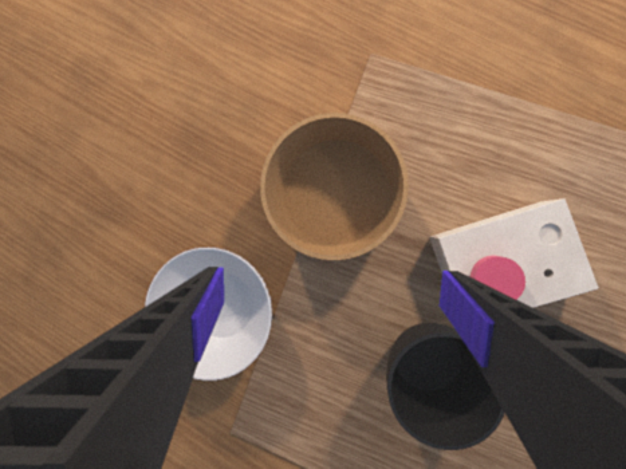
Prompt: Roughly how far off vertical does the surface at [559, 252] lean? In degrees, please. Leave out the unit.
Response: 89

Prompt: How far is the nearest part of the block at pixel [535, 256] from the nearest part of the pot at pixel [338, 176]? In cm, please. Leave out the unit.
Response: 3.5

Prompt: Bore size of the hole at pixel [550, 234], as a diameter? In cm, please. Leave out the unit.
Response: 1.7

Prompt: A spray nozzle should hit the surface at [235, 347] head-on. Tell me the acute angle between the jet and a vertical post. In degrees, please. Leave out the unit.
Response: 48

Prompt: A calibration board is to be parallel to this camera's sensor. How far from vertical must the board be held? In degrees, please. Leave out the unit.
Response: 84

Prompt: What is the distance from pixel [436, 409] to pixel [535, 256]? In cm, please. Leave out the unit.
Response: 14.5

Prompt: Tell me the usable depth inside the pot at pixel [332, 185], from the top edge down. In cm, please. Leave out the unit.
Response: 5.6

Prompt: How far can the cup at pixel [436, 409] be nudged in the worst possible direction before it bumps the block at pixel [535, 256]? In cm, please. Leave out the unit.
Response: 0.7

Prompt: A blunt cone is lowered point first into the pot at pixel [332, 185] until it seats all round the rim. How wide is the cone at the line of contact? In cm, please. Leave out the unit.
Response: 10.7

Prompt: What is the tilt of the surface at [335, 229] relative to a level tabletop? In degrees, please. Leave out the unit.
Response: 0

